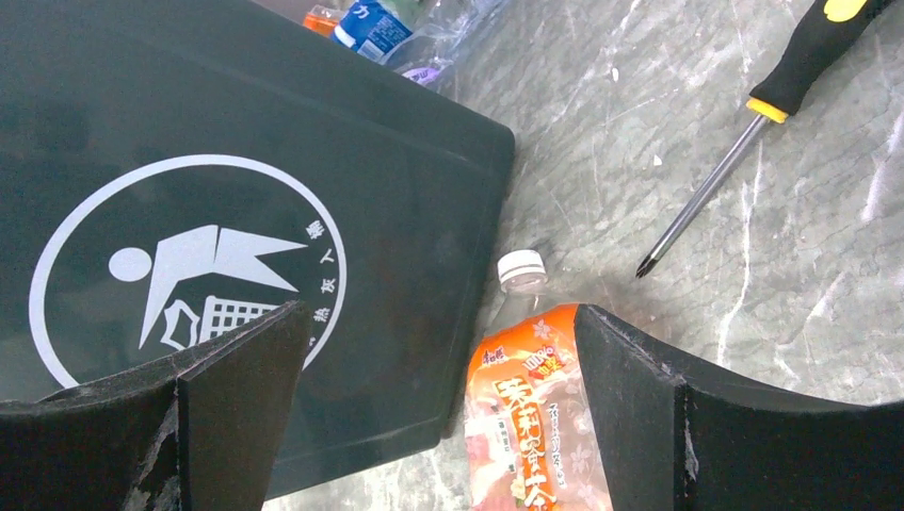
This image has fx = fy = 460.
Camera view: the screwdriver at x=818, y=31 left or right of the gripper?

Right

